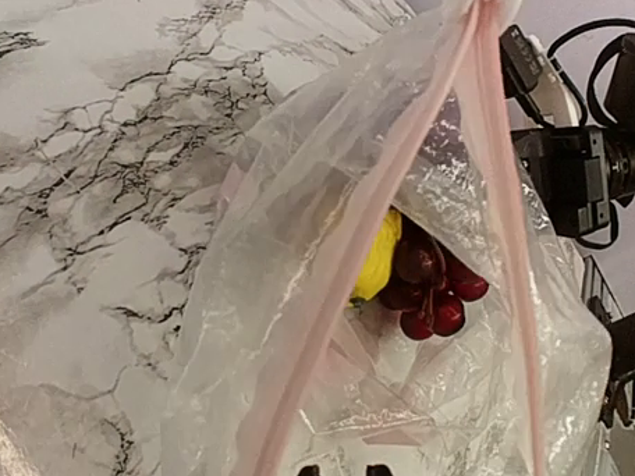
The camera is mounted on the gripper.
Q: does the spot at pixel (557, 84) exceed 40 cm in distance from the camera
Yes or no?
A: no
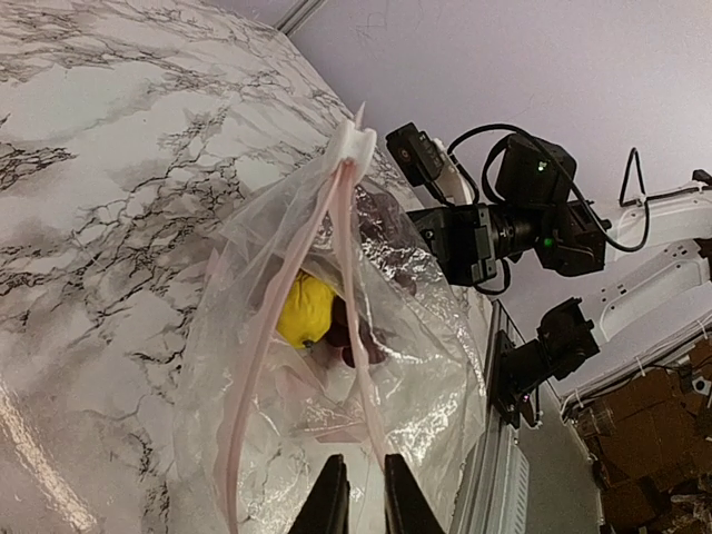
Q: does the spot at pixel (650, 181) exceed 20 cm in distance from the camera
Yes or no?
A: yes
